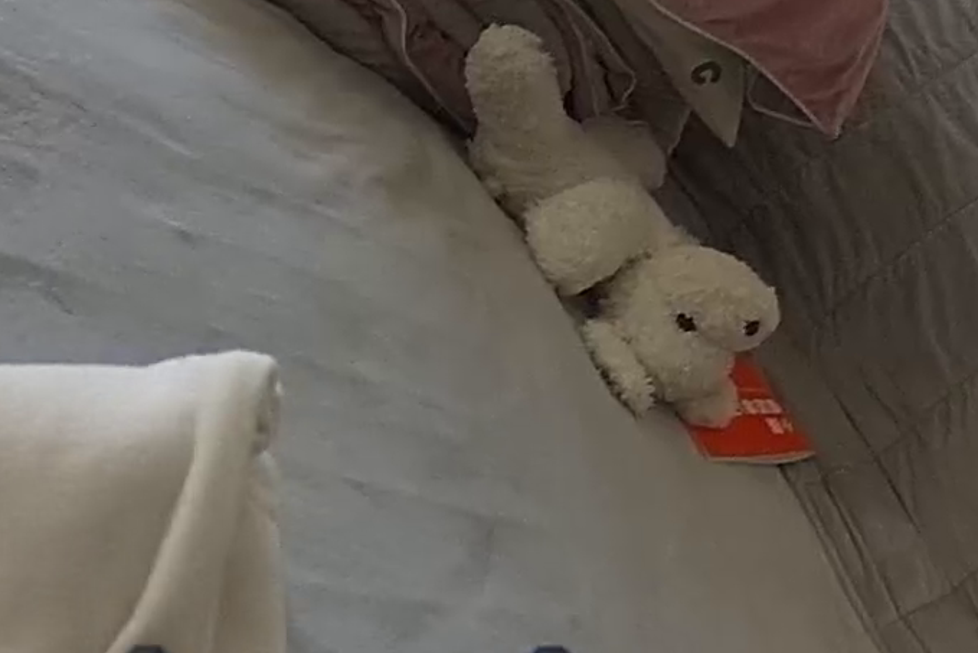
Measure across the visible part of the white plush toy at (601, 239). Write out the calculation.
Real span ≈ 29.4 cm
Opposite edges: (469, 92), (730, 381)
Span in pixels = √((730 - 469)² + (381 - 92)²) = 389 px
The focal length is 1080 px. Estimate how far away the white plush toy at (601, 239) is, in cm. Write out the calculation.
Depth = focal length × real span / span in pixels = 1080 × 29.4 / 389 = 81.6 cm
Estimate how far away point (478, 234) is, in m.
0.735
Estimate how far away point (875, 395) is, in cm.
91.4
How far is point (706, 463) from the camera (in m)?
0.774
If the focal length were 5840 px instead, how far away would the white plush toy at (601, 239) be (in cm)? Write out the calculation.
Depth = focal length × real span / span in pixels = 5840 × 29.4 / 389 = 441.4 cm
